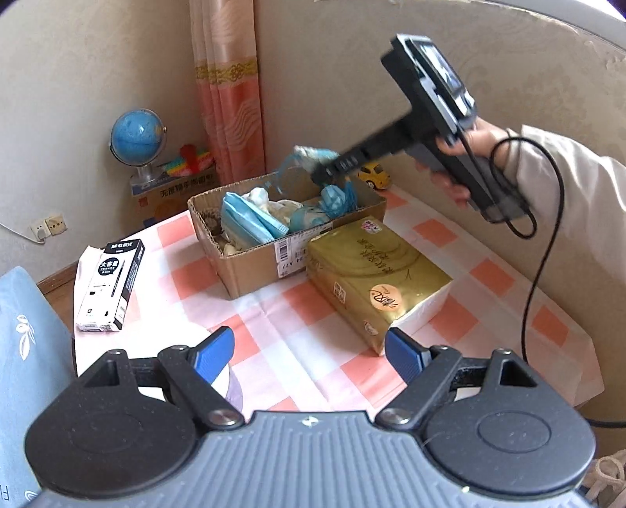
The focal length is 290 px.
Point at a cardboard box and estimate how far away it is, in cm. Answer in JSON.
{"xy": [372, 276], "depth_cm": 27.5}
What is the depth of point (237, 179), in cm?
90.9
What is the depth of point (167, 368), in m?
0.078
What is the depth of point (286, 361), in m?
0.277
